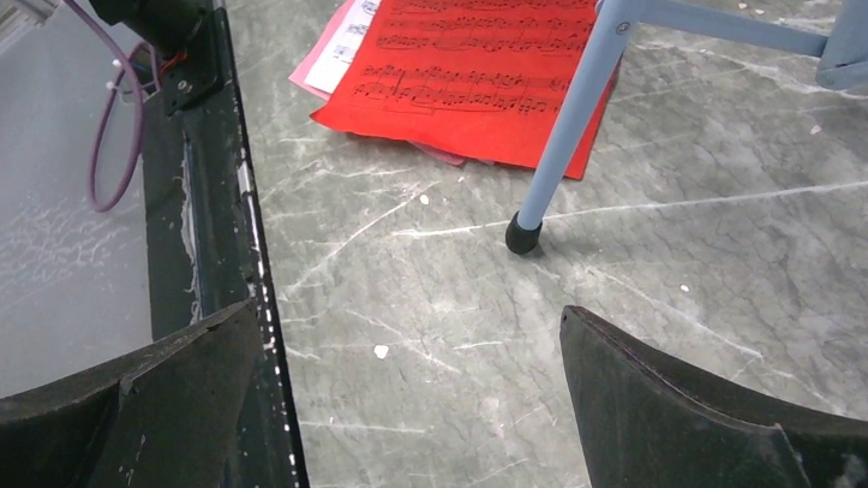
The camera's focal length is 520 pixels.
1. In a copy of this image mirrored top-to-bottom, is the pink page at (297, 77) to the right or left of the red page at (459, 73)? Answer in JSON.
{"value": "left"}
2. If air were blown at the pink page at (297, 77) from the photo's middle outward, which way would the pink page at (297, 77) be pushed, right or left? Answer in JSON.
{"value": "left"}
